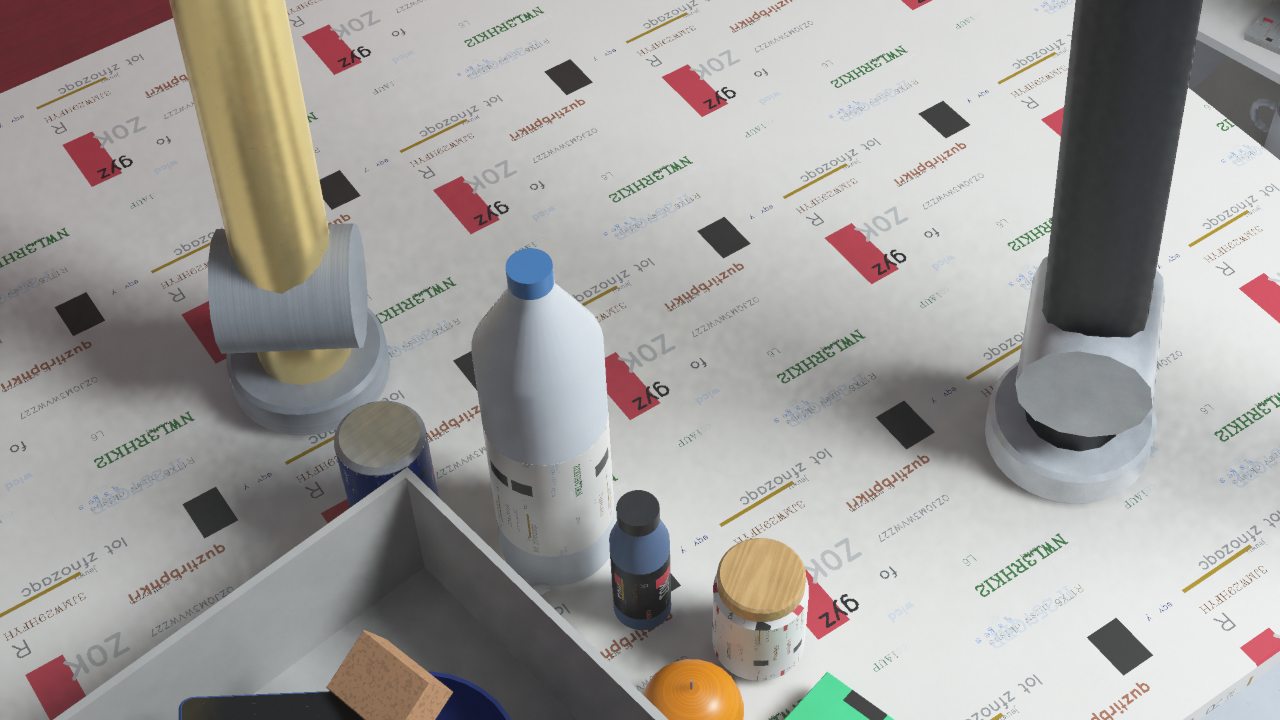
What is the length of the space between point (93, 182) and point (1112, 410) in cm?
90.3

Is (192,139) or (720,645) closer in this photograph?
(720,645)

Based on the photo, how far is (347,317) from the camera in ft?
4.735

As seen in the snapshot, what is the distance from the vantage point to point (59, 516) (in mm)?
1488

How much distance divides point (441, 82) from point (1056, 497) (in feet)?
2.259

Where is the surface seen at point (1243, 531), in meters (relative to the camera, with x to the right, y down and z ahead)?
(0.453, 0.129, 1.453)

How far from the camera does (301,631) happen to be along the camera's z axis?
1380mm

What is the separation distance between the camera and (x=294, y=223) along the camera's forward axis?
4.582 ft

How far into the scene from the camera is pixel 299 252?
141.6 centimetres

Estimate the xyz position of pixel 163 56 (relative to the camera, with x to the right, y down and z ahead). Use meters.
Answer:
(-0.446, -0.284, 1.808)

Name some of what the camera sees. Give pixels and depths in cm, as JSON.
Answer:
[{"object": "jar", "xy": [760, 609], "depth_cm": 131.0}, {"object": "box", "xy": [387, 683], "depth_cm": 125.8}]

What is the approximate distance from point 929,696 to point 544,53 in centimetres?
73.5

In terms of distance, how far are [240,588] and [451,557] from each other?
0.156 meters

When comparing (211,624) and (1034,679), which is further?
(1034,679)

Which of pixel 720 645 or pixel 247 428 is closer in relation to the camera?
pixel 720 645

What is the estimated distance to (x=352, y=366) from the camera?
1528 millimetres

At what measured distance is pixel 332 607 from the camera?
1.390 m

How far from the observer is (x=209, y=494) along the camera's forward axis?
4.913 feet
